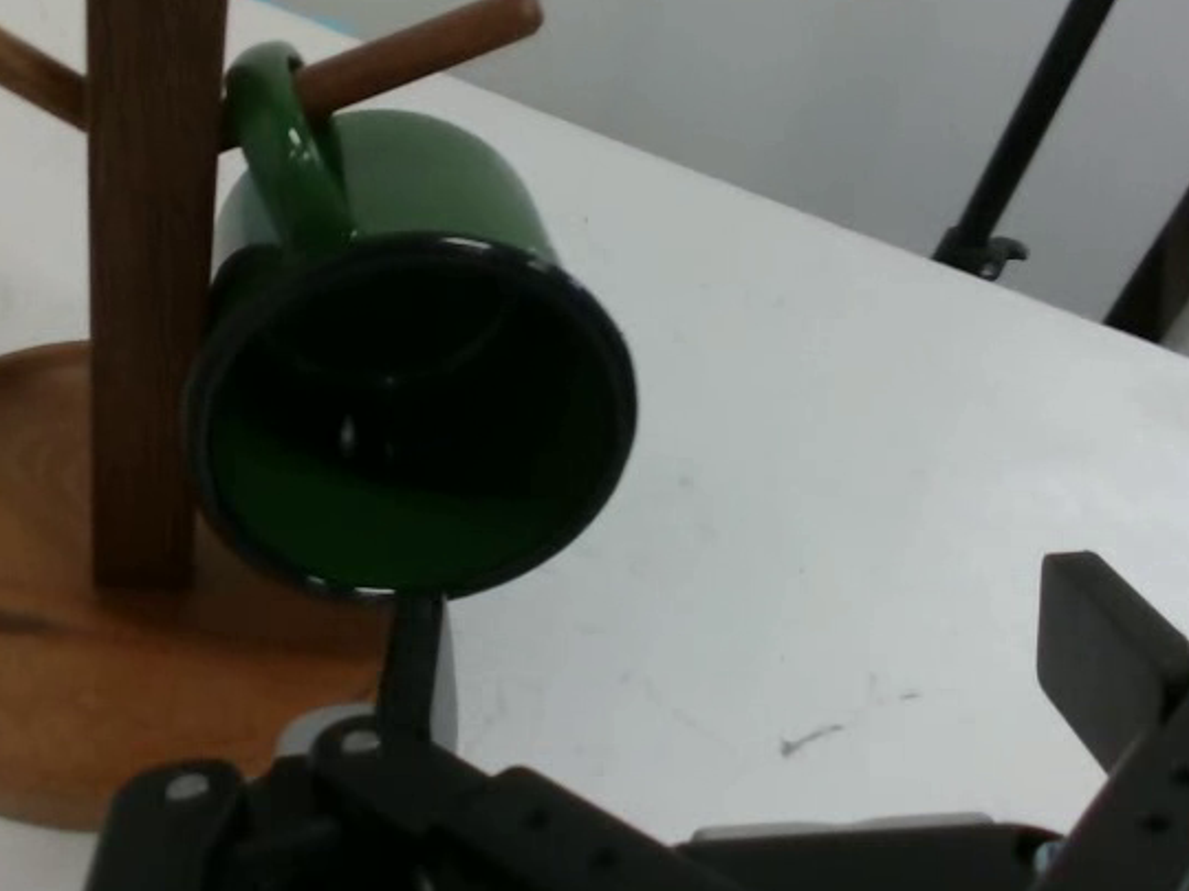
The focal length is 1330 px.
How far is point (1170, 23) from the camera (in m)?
0.808
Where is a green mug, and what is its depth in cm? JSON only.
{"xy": [412, 394], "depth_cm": 32.9}
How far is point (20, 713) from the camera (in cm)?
28.9
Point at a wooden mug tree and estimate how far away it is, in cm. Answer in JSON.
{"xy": [36, 674], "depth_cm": 29.8}
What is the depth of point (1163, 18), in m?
0.806
